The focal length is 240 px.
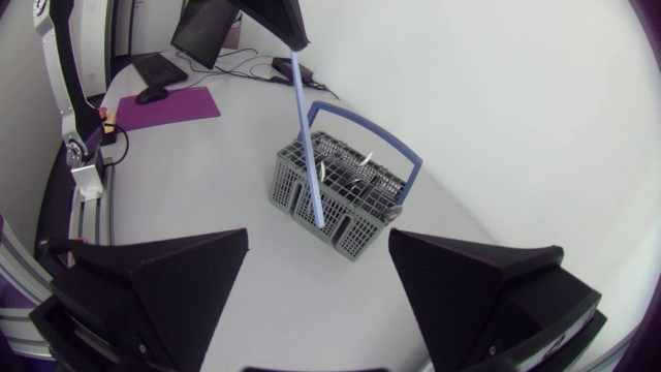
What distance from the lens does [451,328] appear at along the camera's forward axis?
5.4 cm

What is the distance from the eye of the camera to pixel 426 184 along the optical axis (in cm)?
70.5

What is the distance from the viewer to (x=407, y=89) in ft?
2.519

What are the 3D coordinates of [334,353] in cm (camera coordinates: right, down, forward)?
(1.9, 26.5, 27.2)

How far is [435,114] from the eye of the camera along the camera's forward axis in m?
0.707

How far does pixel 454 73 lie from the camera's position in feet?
2.010

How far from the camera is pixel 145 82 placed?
70.2 cm

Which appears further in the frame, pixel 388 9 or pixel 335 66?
pixel 335 66

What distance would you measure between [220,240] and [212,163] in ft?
1.540

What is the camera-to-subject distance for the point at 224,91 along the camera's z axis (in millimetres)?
796

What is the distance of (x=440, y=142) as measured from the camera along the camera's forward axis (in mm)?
713

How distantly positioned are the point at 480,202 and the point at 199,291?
792mm

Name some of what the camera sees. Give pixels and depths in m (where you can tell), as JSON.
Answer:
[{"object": "utensil", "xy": [305, 145]}, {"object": "basket", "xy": [341, 196], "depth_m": 0.360}]

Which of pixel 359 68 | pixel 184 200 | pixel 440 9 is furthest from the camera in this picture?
pixel 359 68

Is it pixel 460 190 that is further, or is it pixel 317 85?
pixel 317 85

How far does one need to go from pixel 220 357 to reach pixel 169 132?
54.3 centimetres

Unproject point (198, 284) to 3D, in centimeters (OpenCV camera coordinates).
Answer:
(-3.9, 3.6, 6.2)

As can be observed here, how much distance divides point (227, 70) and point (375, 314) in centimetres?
109.0
